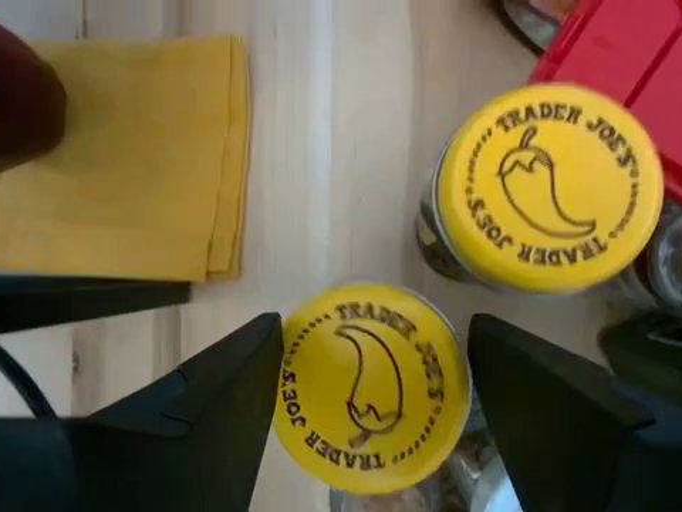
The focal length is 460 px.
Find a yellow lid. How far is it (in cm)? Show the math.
Location: (549, 178)
Endpoints: (446, 153), (656, 223)
Apparent span = √((656 − 446)² + (223 − 153)²) = 221 px
Actual span ≈ 4.8 cm
Distance = focal length × actual span ÷ apparent span = 460 × 4.8 ÷ 221 = 10.0 cm
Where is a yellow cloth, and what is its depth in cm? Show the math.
Location: (120, 208)
Endpoints: (71, 273), (82, 42)
Apparent span = √((82 − 71)² + (273 − 42)²) = 231 px
Actual span ≈ 11.8 cm
Distance = focal length × actual span ÷ apparent span = 460 × 11.8 ÷ 231 = 23.5 cm
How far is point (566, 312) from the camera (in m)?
0.20
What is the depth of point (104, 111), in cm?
22.7
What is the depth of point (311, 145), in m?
0.22
